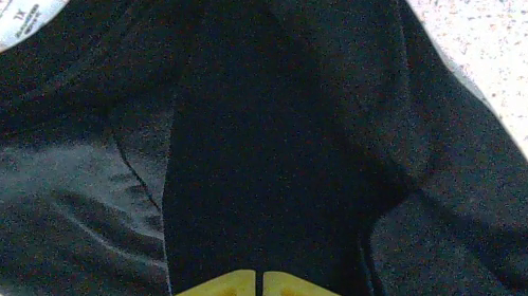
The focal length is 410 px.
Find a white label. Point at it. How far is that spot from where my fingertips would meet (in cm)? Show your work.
Where the fingertips would meet: at (259, 294), depth ≈ 9.3 cm
White label: at (21, 4), depth ≈ 17.9 cm
Forward = object depth - fingertip depth = 17.9 - 9.3 = 8.6 cm
Right of the fingertips ≈ -10.3 cm
Down from the fingertips ≈ -9.5 cm
Straight-line distance = √(forward² + right² + down²) = √(8.6² + (-10.3)² + (-9.5)²) = 16.4 cm
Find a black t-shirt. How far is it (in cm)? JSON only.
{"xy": [275, 154], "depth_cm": 20.2}
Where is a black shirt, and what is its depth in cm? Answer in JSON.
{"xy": [265, 102], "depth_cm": 20.0}
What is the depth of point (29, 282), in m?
0.189
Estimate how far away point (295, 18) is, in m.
0.194
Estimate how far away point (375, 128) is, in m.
0.209
